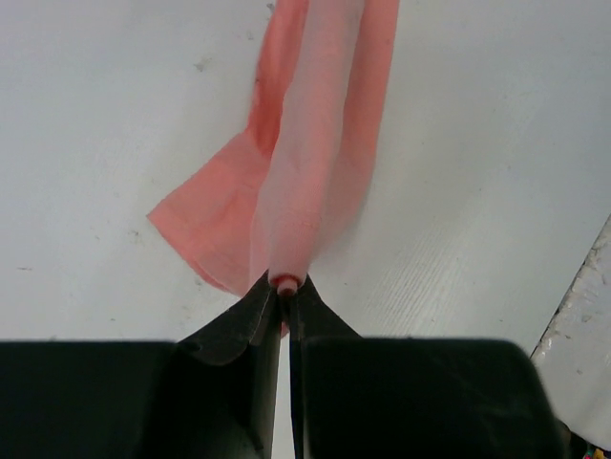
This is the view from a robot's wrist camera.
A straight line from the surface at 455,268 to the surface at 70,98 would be 45.0cm long.
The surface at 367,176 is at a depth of 38.0cm.
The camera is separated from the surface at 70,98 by 40.7cm.
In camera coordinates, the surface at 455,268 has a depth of 37.2cm.
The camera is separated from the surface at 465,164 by 37.3cm.
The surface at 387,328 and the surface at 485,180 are 17.8cm apart.
